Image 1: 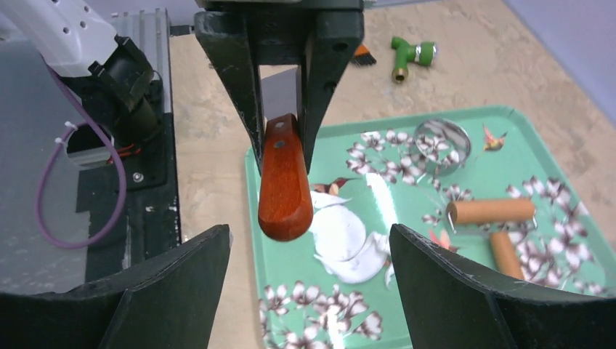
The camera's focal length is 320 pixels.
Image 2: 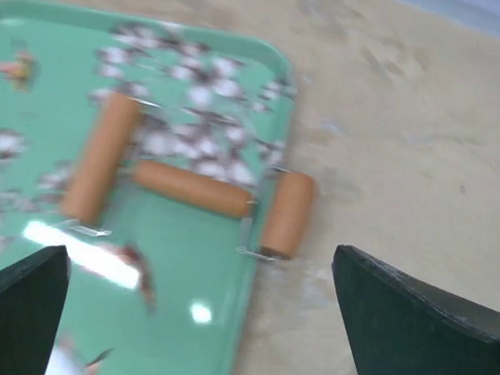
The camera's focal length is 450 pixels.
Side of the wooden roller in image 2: left.
